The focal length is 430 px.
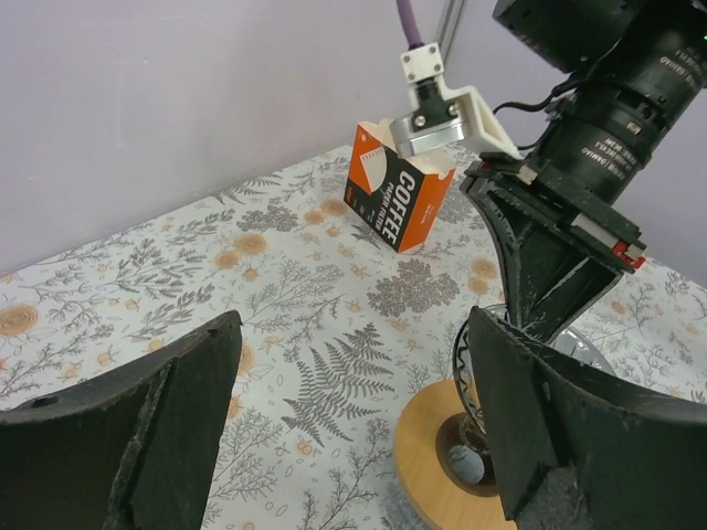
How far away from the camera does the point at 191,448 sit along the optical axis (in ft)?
0.34

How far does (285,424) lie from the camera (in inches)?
16.15

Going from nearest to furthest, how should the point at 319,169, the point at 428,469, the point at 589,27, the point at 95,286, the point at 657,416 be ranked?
the point at 657,416 → the point at 589,27 → the point at 428,469 → the point at 95,286 → the point at 319,169

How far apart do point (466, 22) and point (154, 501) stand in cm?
91.2

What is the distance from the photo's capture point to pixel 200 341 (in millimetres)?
112

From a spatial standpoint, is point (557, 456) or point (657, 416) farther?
point (557, 456)

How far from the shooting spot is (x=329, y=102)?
2.333 ft

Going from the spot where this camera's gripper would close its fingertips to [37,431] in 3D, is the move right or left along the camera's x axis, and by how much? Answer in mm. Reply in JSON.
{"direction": "left", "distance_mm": 39}

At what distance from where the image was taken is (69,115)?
431 millimetres

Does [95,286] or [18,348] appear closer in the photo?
[18,348]

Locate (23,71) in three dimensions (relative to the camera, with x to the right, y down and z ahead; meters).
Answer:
(-0.301, -0.175, 0.384)

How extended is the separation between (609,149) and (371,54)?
22.92 inches

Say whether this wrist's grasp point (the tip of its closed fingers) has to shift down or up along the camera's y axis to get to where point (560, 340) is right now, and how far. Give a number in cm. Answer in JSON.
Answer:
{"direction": "down", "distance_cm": 2.9}

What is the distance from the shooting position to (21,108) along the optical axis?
1.307ft

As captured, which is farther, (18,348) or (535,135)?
(535,135)

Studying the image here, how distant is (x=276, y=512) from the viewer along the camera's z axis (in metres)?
0.36

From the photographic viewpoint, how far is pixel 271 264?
0.55 meters

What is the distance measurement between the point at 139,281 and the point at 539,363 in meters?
0.50

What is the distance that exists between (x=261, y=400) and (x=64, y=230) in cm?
30.8

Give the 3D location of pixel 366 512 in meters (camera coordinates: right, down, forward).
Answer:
(0.005, 0.212, 0.369)

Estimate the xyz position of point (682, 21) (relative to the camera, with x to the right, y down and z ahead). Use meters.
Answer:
(0.163, -0.124, 0.217)

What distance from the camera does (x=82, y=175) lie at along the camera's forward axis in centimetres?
47.4

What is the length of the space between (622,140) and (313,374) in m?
0.34

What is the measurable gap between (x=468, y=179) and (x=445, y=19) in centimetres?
68.5

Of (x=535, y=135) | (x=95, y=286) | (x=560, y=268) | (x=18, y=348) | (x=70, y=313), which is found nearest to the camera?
(x=560, y=268)

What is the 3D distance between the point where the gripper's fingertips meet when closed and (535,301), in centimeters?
16.2

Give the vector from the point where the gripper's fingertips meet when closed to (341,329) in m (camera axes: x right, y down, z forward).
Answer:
(-0.019, 0.053, 0.350)
